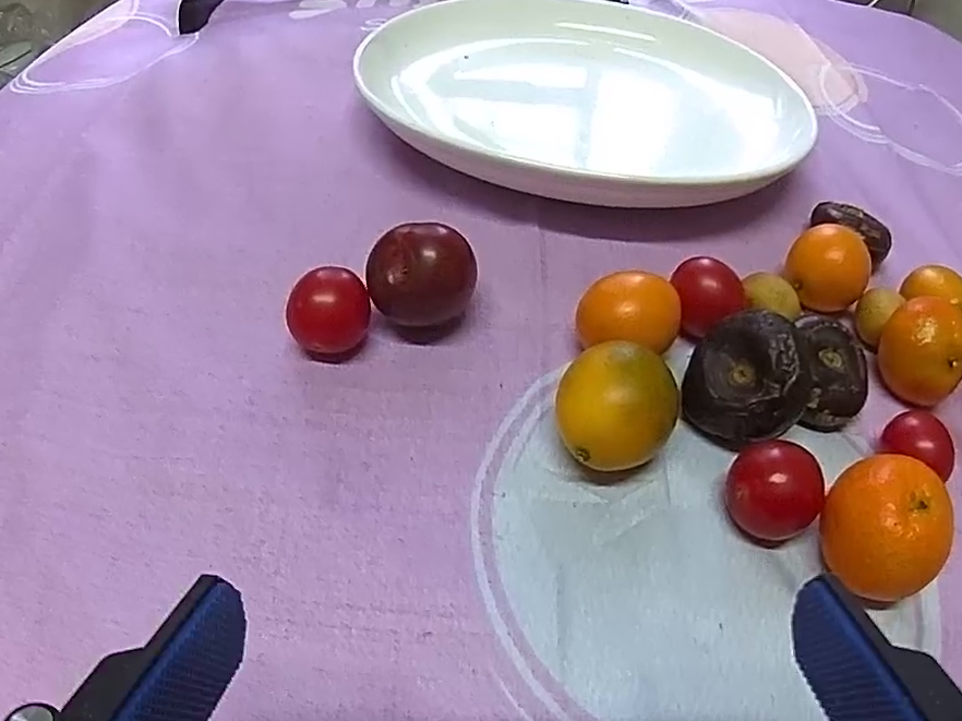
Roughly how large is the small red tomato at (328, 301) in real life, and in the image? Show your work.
Real size ≈ 3.1 cm
Edges: (328, 266), (328, 356)
Apparent size = 356 - 266 = 90 px
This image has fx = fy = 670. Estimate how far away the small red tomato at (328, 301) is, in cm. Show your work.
Depth = focal length * real size / apparent size = 670 * 3.1 / 90 = 23.1 cm
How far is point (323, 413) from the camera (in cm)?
21.9
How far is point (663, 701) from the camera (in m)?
0.166
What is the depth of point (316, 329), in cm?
22.3
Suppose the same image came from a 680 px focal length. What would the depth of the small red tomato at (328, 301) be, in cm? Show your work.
Depth = focal length * real size / apparent size = 680 * 3.1 / 90 = 23.4 cm
